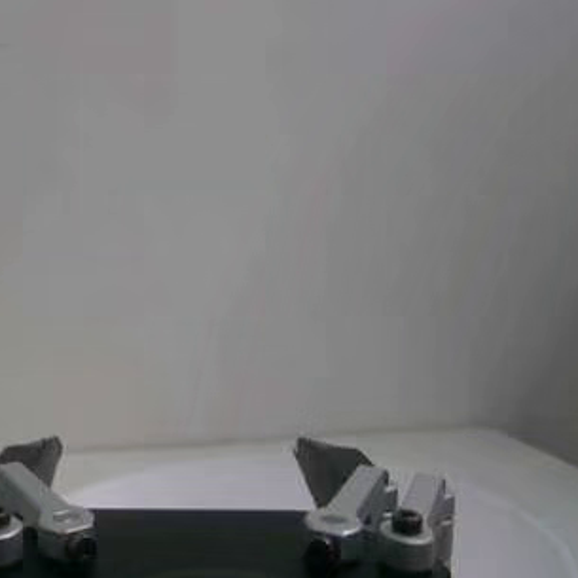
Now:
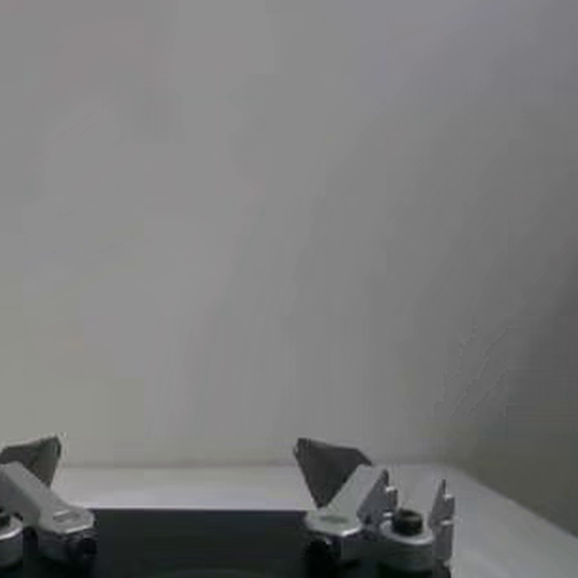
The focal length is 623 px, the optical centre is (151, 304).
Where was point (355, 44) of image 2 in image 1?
[370, 12]
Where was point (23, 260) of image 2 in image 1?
[55, 251]
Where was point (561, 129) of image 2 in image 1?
out of view
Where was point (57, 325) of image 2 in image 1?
[92, 312]
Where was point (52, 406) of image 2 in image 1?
[92, 391]
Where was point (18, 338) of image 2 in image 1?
[55, 327]
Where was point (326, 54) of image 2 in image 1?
[342, 25]
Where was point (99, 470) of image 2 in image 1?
[141, 451]
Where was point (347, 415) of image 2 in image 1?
[384, 385]
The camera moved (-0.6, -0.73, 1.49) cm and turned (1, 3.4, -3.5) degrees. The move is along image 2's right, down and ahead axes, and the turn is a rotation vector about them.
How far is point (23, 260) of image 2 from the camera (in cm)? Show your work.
Same point in image 1: (55, 251)
Lens distortion: small
Without the rotation = (55, 251) rotated by (-1, -3.4, 3.5) degrees = (20, 254)
Disparity in y = 254 - 260 = -6 px, too small to triangulate
Estimated depth ≈ 67.8 cm
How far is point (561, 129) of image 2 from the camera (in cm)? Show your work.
Same point in image 1: out of view, so can't triangulate
Estimated depth ≈ 68.3 cm
